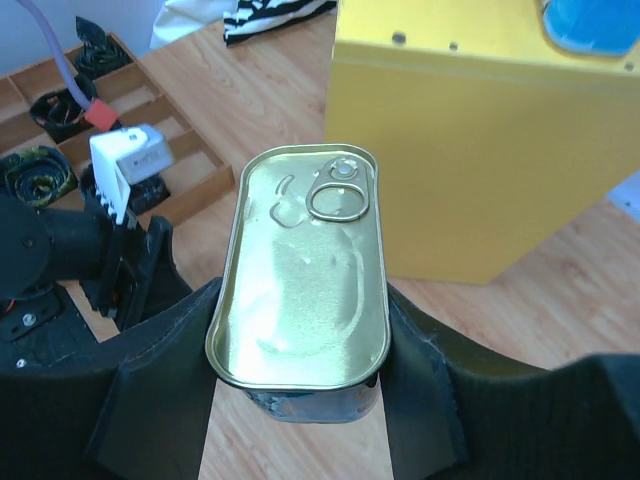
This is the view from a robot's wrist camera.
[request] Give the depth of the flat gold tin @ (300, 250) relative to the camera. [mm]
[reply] Estimated at 130 mm.
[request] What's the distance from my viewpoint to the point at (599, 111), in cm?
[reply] 24.3 cm or so.
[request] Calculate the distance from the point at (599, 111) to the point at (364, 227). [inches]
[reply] Best guess: 8.2 in.
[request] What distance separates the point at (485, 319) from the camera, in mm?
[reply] It's 511 mm away.
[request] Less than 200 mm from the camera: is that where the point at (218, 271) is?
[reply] No
